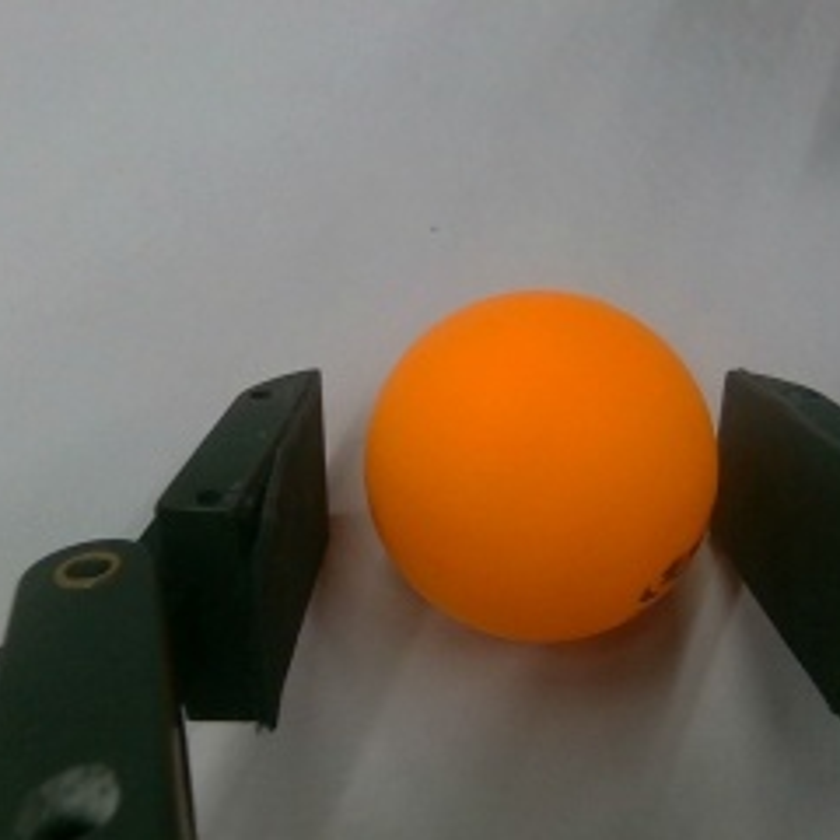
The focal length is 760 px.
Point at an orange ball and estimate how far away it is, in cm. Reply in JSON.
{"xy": [540, 435], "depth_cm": 7.2}
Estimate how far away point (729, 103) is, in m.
0.15
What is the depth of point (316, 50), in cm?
15.8
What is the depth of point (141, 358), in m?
0.12
